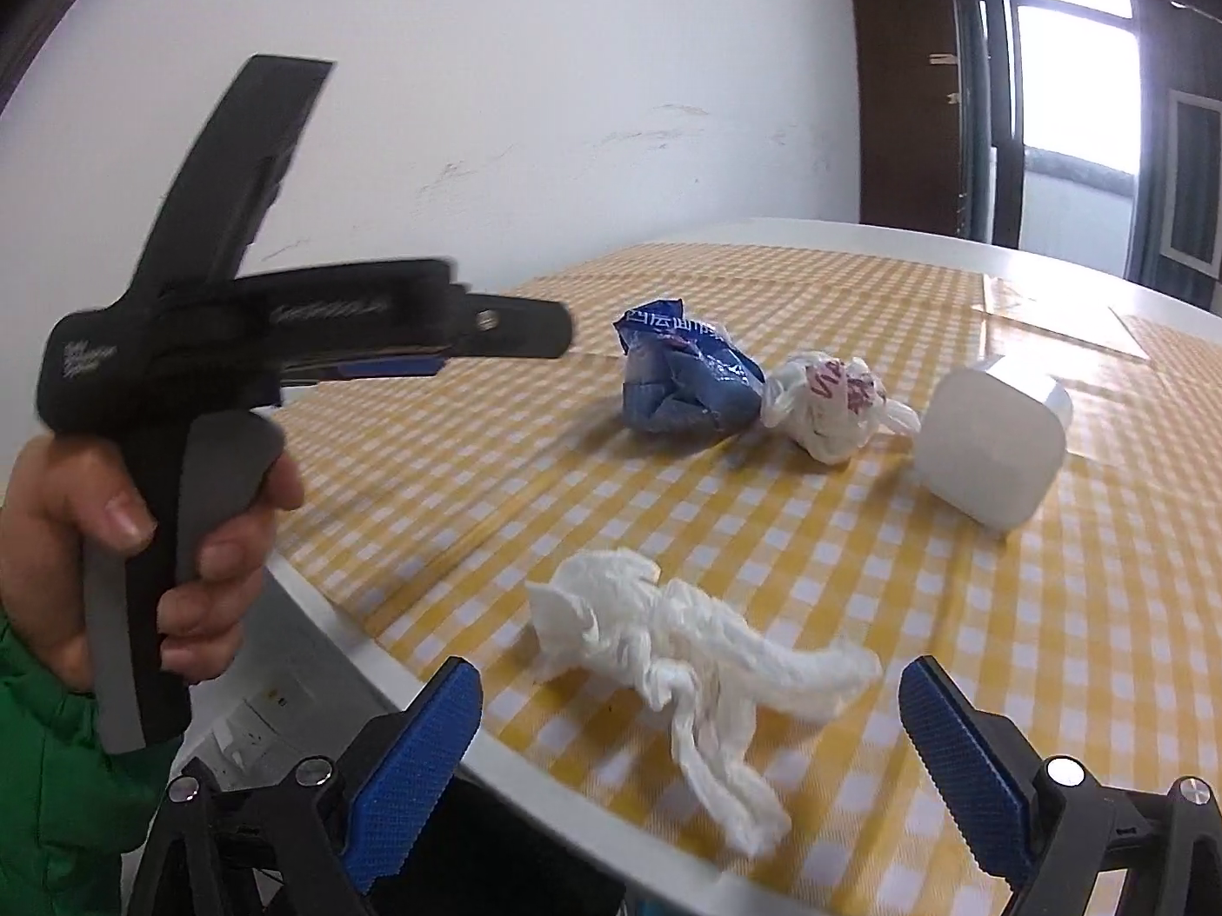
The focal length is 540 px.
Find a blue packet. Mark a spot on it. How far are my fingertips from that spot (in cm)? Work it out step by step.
Where the fingertips would meet: at (694, 668), depth ≈ 12.9 cm
Blue packet: at (686, 381), depth ≈ 25.2 cm
Ahead = object depth - fingertip depth = 25.2 - 12.9 = 12.3 cm
Right of the fingertips ≈ -0.3 cm
Down from the fingertips ≈ -10.3 cm
Distance = sqrt(ahead^2 + right^2 + down^2) = sqrt(12.3^2 + (-0.3)^2 + (-10.3)^2) = 16.0 cm
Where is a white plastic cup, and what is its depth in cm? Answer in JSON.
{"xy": [991, 444], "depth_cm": 19.5}
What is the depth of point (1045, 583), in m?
0.181
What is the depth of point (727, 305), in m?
0.494
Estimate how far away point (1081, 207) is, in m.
2.220
